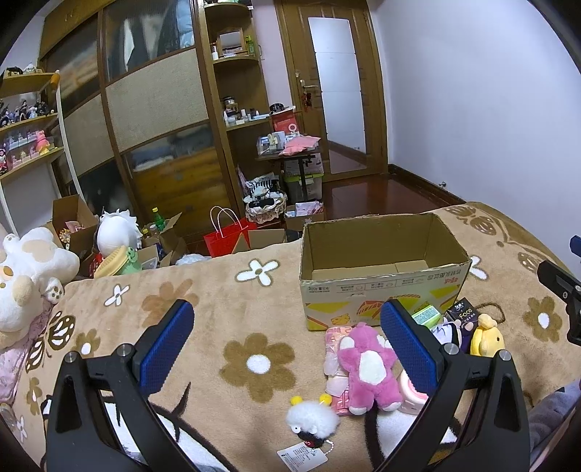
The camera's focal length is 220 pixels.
Q: Quick one: depth of the spot at pixel (x=324, y=192)? Round it.
A: 1.9 metres
Q: Is it the spot at pixel (x=239, y=182) or the spot at pixel (x=381, y=371) that's farther from the camera?
A: the spot at pixel (x=239, y=182)
Q: What distance is the spot at pixel (x=314, y=106) from the camera at? Round it.
A: 1.7 metres
Q: how far away is the spot at pixel (x=126, y=154) from the camera in this shot
Round it.
A: 1.1 metres
Q: Is the spot at pixel (x=393, y=326) more distant from the camera than 0.04 metres?
A: yes
Q: Tell me how far it is between the spot at pixel (x=324, y=192) and the spot at pixel (x=351, y=173). Round it.
A: 0.5 metres
Q: How distant is the spot at pixel (x=314, y=106) from the spot at pixel (x=393, y=326)? Round it.
A: 2.0 metres
